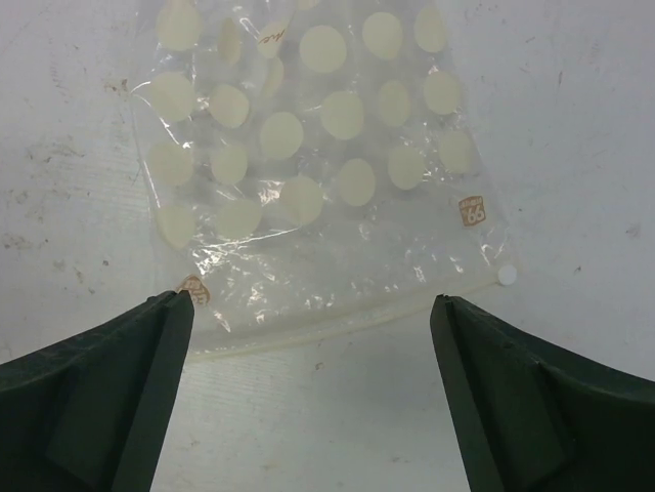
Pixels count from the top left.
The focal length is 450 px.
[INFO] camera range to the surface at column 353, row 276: 0.329 meters.
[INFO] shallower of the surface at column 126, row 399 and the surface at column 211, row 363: The surface at column 126, row 399.
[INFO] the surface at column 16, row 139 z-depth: 0.315 meters.
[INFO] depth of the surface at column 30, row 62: 0.317 meters.
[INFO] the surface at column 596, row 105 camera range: 0.345 meters.
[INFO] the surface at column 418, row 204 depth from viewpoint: 0.334 meters.
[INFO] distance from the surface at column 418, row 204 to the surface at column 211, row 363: 0.192 meters.
